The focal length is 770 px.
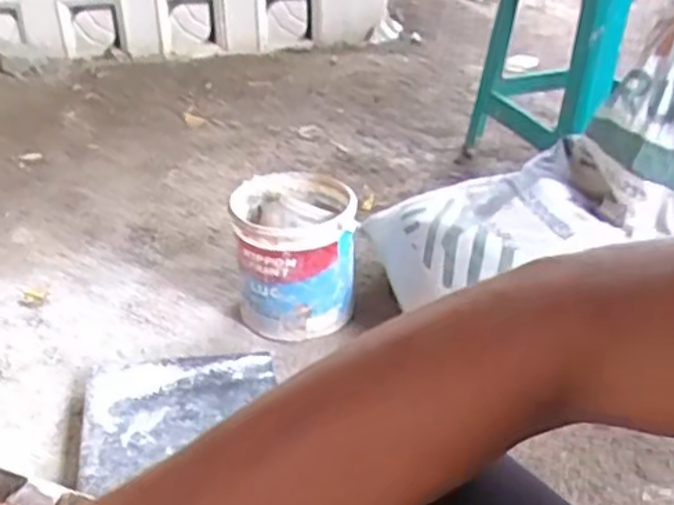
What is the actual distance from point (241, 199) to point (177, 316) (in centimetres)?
20.7

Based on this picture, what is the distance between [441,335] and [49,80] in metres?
1.74

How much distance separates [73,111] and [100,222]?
0.49 m

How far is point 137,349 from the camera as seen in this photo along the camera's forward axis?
1.07 m

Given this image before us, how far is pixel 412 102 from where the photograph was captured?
1769 millimetres

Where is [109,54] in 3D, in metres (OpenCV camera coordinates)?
(-0.601, -0.524, 2.005)

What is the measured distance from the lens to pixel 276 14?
6.227 feet

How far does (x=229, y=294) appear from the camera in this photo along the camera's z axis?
1175 millimetres

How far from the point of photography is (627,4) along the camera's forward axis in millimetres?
1787

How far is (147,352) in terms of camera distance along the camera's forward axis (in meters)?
1.07

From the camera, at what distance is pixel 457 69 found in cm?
195.1

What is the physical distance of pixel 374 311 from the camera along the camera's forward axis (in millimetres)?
1261

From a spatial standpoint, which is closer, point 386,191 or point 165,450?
point 165,450

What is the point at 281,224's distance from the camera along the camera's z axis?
1.02 metres

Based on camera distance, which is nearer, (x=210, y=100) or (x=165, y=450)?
(x=165, y=450)

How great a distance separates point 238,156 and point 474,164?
1.659ft

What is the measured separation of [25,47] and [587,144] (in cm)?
153.5

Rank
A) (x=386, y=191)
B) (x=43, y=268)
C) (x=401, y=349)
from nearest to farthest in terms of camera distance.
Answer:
(x=401, y=349) → (x=43, y=268) → (x=386, y=191)

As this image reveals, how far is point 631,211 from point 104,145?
101.5 centimetres

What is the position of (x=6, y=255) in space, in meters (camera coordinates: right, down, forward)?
(-0.535, 0.006, 1.219)

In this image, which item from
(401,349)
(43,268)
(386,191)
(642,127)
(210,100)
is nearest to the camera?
(401,349)

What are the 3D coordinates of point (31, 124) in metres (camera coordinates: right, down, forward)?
(-0.669, -0.280, 1.651)

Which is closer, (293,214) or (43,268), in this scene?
(293,214)
